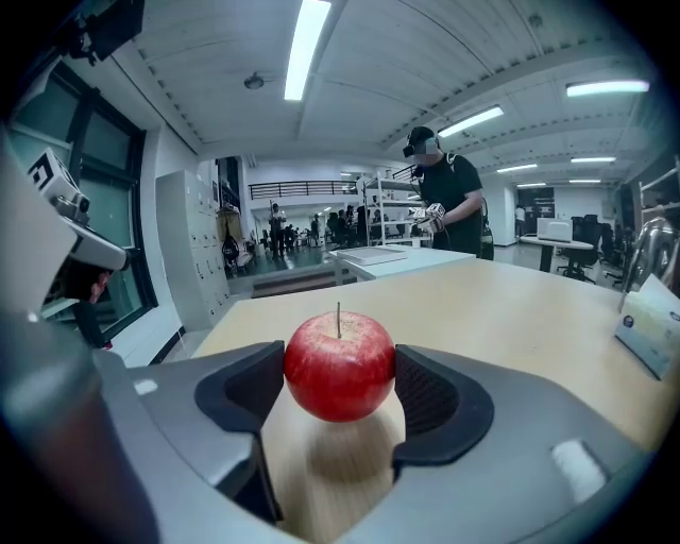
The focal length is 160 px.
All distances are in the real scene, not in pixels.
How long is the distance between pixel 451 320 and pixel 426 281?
21.5 cm

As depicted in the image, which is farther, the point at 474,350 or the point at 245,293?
the point at 245,293

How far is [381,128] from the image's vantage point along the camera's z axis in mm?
2429

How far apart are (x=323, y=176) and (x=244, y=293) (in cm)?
440.0

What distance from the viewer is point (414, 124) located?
213.4 centimetres

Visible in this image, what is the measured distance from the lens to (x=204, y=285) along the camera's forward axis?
1516 mm

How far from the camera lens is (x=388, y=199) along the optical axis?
2.987 metres

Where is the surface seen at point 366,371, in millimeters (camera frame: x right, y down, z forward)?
(12, 51, 69)

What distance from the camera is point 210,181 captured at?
8.505ft

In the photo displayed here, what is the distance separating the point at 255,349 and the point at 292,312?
285mm

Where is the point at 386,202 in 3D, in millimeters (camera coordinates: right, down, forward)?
(866, -1223, 2890)

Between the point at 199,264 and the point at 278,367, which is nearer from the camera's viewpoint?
the point at 278,367

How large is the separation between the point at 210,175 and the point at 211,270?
2363mm

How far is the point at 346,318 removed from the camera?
0.097 meters

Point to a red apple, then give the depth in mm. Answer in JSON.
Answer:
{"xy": [338, 366], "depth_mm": 68}

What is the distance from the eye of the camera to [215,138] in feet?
6.290

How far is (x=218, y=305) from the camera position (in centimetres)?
177.9

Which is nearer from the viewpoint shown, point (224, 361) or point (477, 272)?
point (224, 361)
